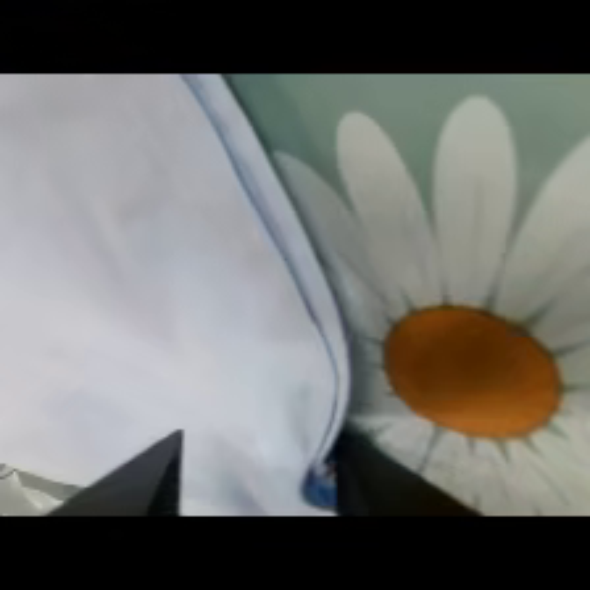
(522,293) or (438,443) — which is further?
(438,443)

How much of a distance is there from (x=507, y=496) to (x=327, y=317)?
0.066 metres

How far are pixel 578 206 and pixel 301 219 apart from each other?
50 mm

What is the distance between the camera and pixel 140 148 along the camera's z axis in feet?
0.431

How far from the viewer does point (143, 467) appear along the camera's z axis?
0.523ft

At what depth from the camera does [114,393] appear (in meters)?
0.204

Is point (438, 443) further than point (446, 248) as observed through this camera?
Yes

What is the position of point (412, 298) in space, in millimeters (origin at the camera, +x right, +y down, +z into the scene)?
(33, -6, 127)

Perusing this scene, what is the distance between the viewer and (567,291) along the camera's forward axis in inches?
4.22

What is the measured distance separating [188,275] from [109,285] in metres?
0.030

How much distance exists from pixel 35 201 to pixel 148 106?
0.185 feet

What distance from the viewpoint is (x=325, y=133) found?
0.108 metres

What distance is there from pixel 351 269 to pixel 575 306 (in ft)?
0.139

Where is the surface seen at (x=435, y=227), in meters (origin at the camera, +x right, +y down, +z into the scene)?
(0.033, -0.018, 0.110)

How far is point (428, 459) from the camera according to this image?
0.158 metres

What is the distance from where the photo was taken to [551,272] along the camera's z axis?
106 mm

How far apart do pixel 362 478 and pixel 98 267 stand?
0.091 m

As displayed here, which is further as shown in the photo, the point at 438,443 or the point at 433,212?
the point at 438,443

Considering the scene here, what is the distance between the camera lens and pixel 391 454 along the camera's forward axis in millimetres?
165

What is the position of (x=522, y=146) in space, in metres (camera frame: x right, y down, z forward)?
(0.042, -0.029, 0.095)

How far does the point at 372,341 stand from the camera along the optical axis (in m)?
0.139
